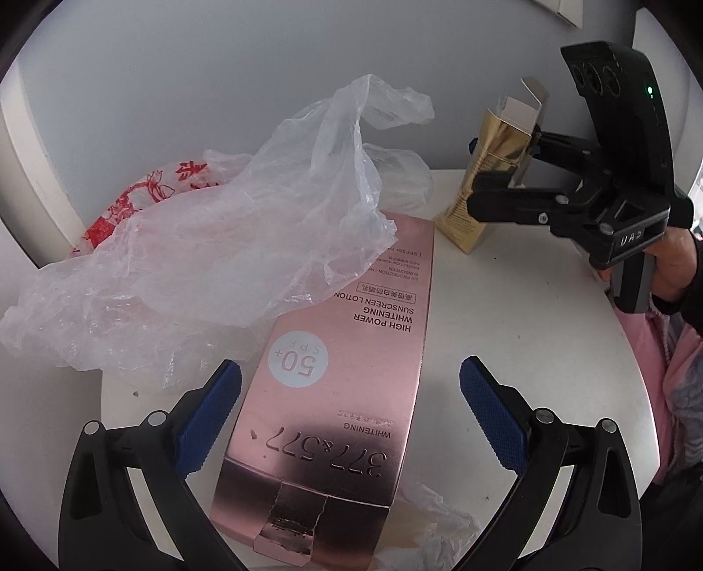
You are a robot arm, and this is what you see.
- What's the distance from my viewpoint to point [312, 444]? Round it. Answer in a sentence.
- In this image, the depth of point [312, 444] is roughly 8 centimeters.
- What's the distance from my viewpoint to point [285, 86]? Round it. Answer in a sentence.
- In this image, the depth of point [285, 86] is roughly 15 centimeters.
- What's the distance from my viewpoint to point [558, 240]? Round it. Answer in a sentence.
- In this image, the depth of point [558, 240] is roughly 19 centimeters.
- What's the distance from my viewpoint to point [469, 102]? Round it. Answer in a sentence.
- In this image, the depth of point [469, 102] is roughly 18 centimeters.
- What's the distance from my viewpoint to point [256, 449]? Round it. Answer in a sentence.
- In this image, the depth of point [256, 449] is roughly 8 centimeters.
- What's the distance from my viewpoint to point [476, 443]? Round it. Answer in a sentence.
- In this image, the depth of point [476, 443] is roughly 11 centimeters.
